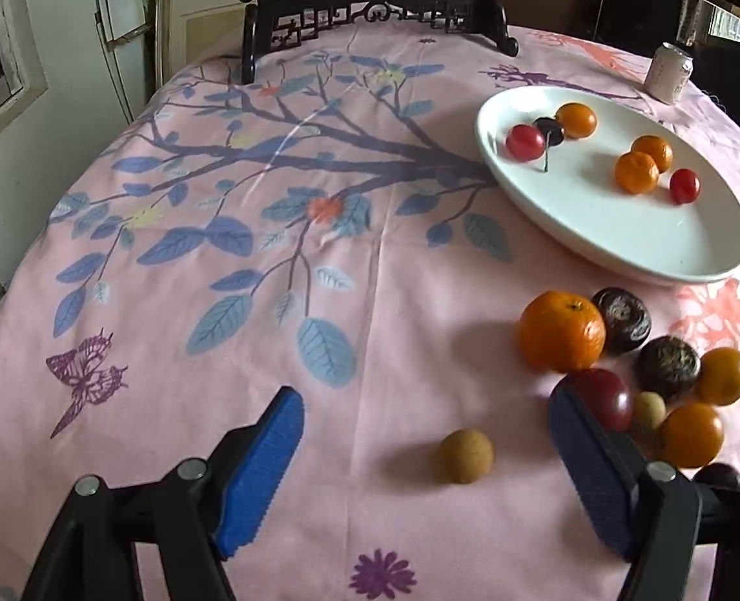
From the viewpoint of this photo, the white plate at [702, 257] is 224 mm away.
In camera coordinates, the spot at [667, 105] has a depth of 414 mm.
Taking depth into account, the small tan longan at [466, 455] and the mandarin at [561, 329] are 74 mm apart.
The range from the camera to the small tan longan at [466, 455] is 150 mm.
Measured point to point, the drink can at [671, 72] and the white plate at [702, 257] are 381 mm apart.
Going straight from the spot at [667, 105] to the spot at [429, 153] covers 438 mm.
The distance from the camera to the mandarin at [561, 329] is 170 mm.
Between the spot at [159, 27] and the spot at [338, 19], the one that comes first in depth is the spot at [338, 19].
